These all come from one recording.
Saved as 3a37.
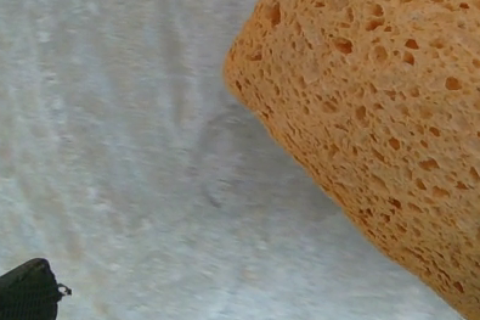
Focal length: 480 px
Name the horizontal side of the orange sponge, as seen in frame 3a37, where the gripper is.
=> Left.
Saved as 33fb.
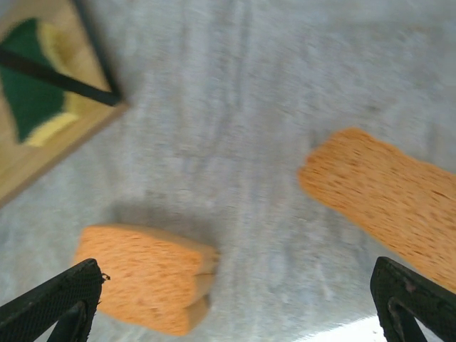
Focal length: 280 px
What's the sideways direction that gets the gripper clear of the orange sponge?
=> Right.
